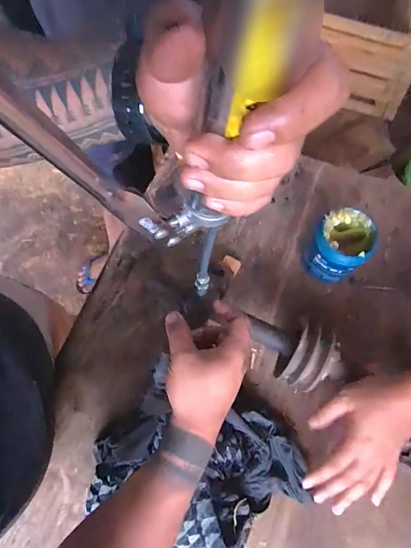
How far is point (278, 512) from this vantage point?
45.2 cm

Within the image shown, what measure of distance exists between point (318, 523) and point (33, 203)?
4.884 ft

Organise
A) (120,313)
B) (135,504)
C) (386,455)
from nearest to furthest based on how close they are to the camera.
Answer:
(135,504) < (386,455) < (120,313)

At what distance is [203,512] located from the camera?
0.39 metres

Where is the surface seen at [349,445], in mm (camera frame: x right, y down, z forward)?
(176, 211, 404)

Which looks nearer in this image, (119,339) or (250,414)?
(250,414)

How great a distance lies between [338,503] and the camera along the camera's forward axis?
414 millimetres

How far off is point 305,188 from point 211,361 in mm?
410

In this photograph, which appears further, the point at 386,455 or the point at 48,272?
the point at 48,272

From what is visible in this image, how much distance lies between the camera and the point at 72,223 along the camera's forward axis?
146.7cm

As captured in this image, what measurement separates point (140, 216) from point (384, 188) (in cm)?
59.0

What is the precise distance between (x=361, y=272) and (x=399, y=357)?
151 mm

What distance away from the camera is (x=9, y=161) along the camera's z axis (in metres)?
0.29

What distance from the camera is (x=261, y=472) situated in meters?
0.44

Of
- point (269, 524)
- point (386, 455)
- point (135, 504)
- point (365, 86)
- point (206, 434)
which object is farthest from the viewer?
point (365, 86)

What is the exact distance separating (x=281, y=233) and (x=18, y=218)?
127.2 cm

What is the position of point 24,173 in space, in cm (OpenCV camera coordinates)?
(-84.1, -46.6, 160.6)

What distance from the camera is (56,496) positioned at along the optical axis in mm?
458

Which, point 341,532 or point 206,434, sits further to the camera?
point 341,532

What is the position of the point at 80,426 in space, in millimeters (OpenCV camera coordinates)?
(-181, 222, 482)

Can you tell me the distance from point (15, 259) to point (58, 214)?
25.8 cm

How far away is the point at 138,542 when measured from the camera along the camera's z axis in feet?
0.93

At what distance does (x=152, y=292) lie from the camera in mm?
532
